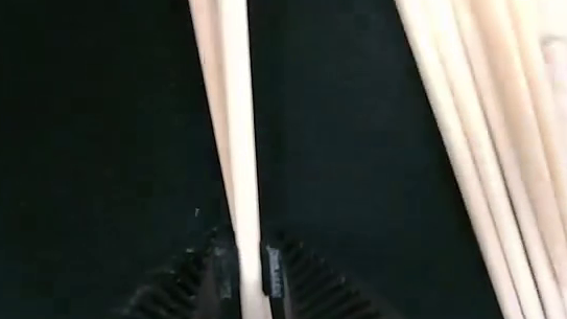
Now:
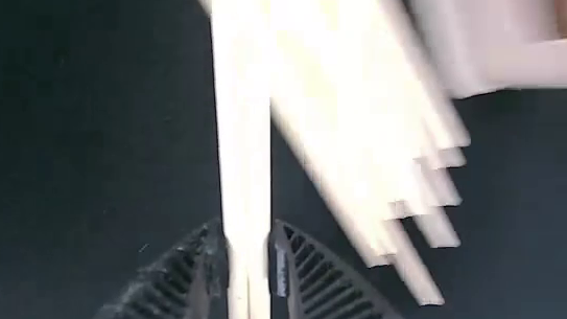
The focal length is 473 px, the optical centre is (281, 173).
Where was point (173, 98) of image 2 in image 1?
[300, 104]
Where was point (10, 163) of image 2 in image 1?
[30, 158]
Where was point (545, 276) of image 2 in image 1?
out of view
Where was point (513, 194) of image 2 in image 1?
out of view
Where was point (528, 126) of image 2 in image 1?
out of view
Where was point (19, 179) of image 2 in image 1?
[40, 183]
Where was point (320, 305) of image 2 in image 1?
on the gripper
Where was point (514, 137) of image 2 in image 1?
out of view
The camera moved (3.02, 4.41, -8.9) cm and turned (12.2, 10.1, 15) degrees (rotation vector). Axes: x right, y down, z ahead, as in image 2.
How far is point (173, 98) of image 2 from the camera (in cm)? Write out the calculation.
Same point in image 1: (300, 104)
Lens distortion: small
Corrected for the turn = (300, 104) rotated by (-12.2, -10.1, -15) degrees = (212, 213)
Disparity in y = 213 - 98 = 115 px
Pixels from centre = 213 - 173 = 40 px
Depth = (focal length · move down - pixels from centre · move ahead) / disparity = (473 · 4.41 - 40 · (-8.9)) / 115 = (2085.93 - (-356)) / 115 = 2441.93 / 115 = 21.2 cm
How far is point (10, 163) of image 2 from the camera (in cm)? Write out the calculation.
Same point in image 1: (30, 158)
Lens distortion: small
Corrected for the turn = (30, 158) rotated by (-12.2, -10.1, -15) degrees = (-80, 352)
Disparity in y = 352 - 163 = 189 px
Pixels from centre = 352 - 173 = 179 px
Depth = (focal length · move down - pixels from centre · move ahead) / disparity = (473 · 4.41 - 179 · (-8.9)) / 189 = (2085.93 - (-1593.1)) / 189 = 3679.03 / 189 = 19.5 cm
